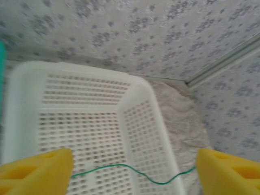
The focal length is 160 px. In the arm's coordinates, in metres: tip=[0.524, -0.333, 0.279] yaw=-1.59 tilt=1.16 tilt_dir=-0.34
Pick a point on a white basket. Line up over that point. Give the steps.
White basket: at (138, 91)
Where the gripper would land: (45, 189)
Offset right in the picture ~ 0.122 m
Offset up in the picture ~ 0.197 m
Picture right, in the arm's axes = (cos(yaw), sin(yaw)) = (cos(-1.59), sin(-1.59)) = (-0.019, -1.000)
Picture up, in the arm's axes = (-sin(yaw), cos(yaw)) = (1.000, -0.019)
Move = offset right * picture right + offset up * picture up = 0.122 * (-0.019, -1.000) + 0.197 * (1.000, -0.019) = (0.195, -0.126) m
Target = tip + move = (0.524, -0.333) + (0.195, -0.126) = (0.719, -0.459) m
Length of the move = sqrt(0.195**2 + (-0.126)**2) = 0.232 m
Lined up before moving (within 0.02 m)? 0.232 >= 0.02, so no
